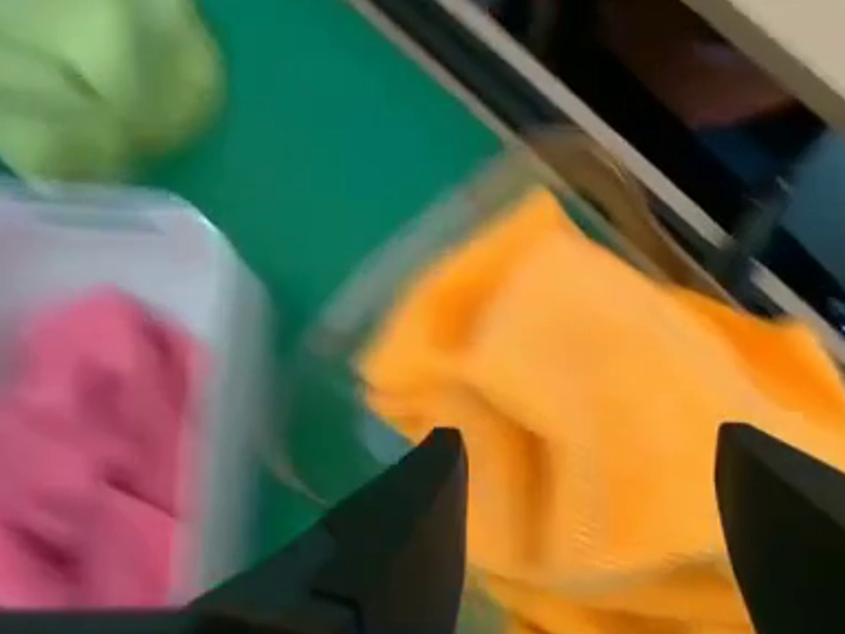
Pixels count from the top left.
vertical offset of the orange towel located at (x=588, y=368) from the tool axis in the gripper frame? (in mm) Down 43 mm
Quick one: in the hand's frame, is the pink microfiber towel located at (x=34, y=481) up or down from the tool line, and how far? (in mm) Down 92 mm
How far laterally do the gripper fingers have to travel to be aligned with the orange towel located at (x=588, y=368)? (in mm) Right 15 mm
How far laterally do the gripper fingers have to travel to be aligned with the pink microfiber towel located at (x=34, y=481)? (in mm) Left 204 mm
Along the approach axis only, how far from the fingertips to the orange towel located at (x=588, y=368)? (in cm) 14.9 cm
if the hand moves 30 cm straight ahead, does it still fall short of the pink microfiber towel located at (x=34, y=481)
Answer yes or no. No
